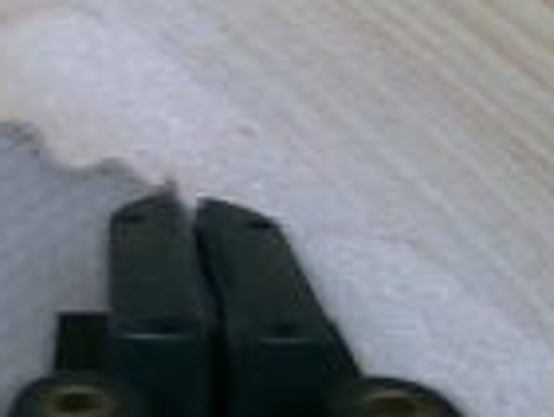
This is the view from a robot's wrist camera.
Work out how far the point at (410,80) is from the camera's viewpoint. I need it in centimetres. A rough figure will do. 13 cm
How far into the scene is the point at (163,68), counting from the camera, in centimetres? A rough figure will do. 12 cm
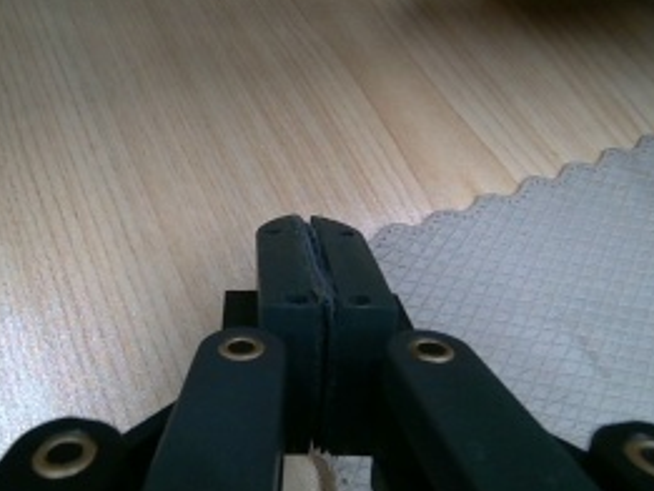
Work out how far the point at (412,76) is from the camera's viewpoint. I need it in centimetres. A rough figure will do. 15 cm
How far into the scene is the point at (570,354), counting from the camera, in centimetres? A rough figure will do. 12 cm
